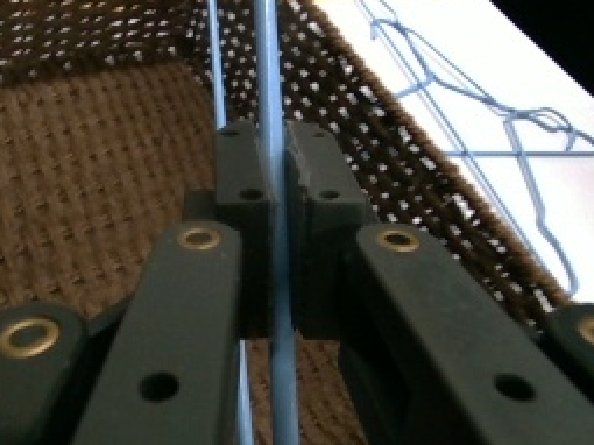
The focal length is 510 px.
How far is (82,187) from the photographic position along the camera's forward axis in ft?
0.957

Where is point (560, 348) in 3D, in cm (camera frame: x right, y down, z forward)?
(3.3, 1.6, 6.8)

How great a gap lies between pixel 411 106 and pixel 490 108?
116mm

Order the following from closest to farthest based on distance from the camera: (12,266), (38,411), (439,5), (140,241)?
1. (38,411)
2. (12,266)
3. (140,241)
4. (439,5)

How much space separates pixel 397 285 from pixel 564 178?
54.3 cm

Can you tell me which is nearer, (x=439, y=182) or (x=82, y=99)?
(x=439, y=182)

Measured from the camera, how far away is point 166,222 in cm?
30.3

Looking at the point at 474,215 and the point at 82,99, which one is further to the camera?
the point at 82,99

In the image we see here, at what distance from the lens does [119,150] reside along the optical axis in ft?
1.046

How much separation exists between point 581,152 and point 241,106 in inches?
16.57

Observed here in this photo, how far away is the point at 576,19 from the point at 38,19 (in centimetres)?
133.7

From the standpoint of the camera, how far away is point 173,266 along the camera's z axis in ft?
0.234

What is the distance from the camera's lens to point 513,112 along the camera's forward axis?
0.584 meters

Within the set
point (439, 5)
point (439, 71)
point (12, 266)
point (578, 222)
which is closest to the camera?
point (12, 266)

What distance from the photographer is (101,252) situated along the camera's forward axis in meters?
0.274

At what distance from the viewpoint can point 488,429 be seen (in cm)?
5.2

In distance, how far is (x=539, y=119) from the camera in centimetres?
60.0

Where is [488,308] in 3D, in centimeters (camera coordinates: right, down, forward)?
(2.5, 1.1, 7.0)

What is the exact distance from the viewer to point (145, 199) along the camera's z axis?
1.005ft

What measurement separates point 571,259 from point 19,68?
0.470 m

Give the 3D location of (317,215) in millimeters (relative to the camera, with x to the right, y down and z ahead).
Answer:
(3, -1, 89)

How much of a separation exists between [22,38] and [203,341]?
32.8 centimetres

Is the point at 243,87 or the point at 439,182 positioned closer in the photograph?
the point at 439,182
